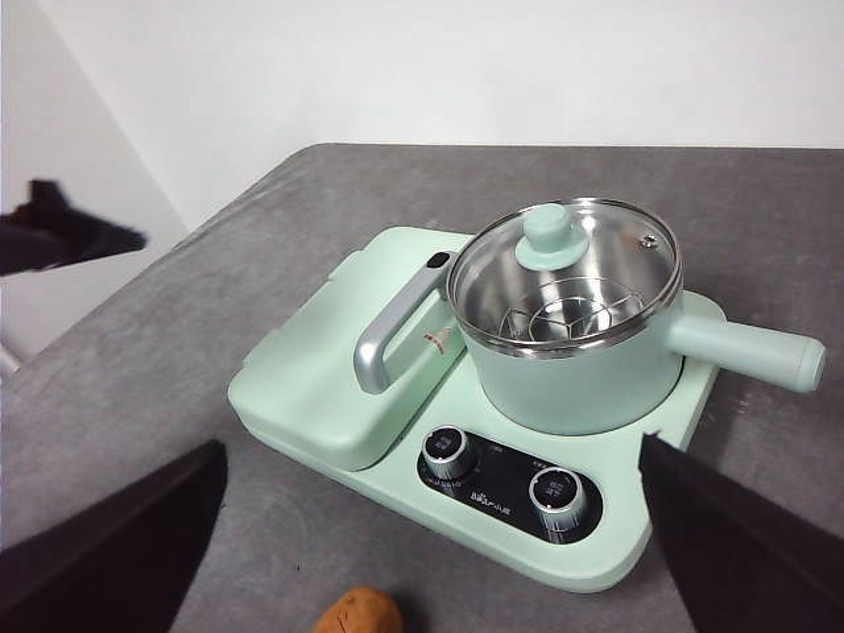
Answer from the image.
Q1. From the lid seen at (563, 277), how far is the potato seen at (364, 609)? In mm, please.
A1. That's roughly 249 millimetres.

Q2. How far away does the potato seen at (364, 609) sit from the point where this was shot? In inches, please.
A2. It's roughly 14.7 inches from the lens.

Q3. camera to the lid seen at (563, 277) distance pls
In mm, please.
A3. 403 millimetres or so.

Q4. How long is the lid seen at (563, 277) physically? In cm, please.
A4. 15.1 centimetres.

